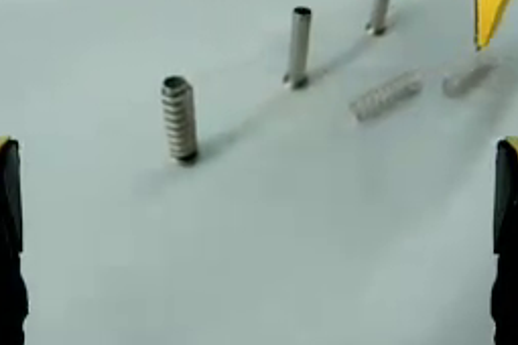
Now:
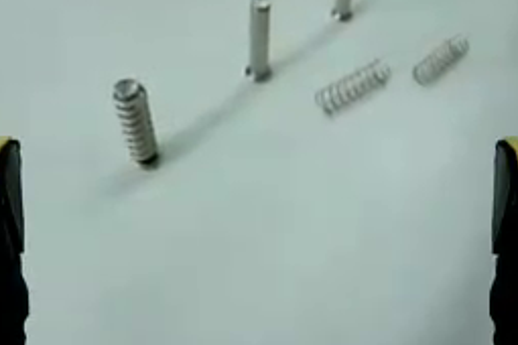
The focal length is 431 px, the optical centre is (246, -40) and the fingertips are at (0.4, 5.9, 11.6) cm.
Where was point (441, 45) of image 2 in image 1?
[471, 61]
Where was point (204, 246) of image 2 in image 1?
[237, 241]
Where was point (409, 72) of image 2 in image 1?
[439, 85]
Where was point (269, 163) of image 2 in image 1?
[303, 165]
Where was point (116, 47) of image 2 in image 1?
[151, 50]
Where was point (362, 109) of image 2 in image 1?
[393, 119]
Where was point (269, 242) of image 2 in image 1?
[299, 239]
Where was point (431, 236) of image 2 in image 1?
[452, 242]
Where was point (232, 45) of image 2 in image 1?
[271, 52]
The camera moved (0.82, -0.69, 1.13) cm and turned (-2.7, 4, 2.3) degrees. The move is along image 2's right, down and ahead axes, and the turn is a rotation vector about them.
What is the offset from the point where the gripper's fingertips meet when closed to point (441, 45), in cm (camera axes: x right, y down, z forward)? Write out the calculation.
In image 1: (471, 61)
Lens distortion: too large to triangulate
Depth ≈ 28.1 cm
Right of the camera ≈ 13.9 cm
Down from the camera ≈ 6.1 cm
Offset = (right, down, depth) − fingertips = (13.9, 6.1, 28.1) − (0.4, 5.9, 11.6) = (13.5, 0.2, 16.5) cm
Is that point where the fingertips would close? no
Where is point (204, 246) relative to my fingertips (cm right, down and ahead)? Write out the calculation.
In image 1: (237, 241)
Lens distortion: too large to triangulate
Depth ≈ 16.8 cm
Right of the camera ≈ -2.0 cm
Down from the camera ≈ 13.3 cm
Offset = (right, down, depth) − fingertips = (-2.0, 13.3, 16.8) − (0.4, 5.9, 11.6) = (-2.4, 7.4, 5.2) cm
Is that point where the fingertips would close? no
